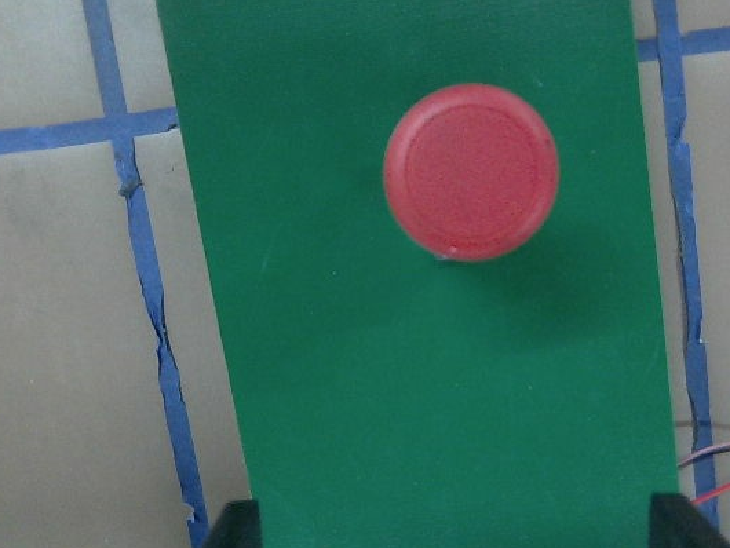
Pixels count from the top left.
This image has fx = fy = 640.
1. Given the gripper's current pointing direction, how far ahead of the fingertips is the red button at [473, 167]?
2.2 centimetres
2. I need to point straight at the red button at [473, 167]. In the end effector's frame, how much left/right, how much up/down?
Right 0.7 centimetres and up 8.6 centimetres
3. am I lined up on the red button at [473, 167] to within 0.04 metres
No
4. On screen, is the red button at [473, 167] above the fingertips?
Yes
